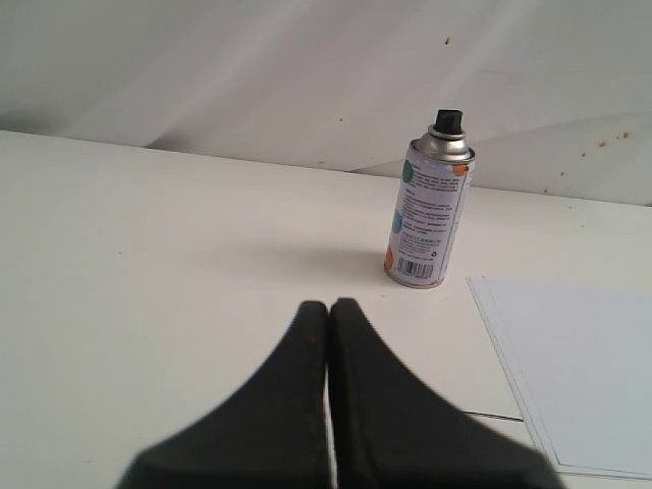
the bare white table at (x=154, y=256) distance from lens: 19 inches
pixel (x=18, y=49) distance to camera: 26 inches
distance camera to pixel (x=65, y=194): 23 inches
3D distance between pixel (x=65, y=194) and the bare white table at (x=154, y=256): 7 inches
greater camera distance (pixel (x=116, y=451), pixel (x=109, y=329)): Pixel (x=109, y=329)
extra camera distance pixel (x=320, y=239) compared to pixel (x=390, y=327): 5 inches
pixel (x=559, y=299) depth estimate: 19 inches
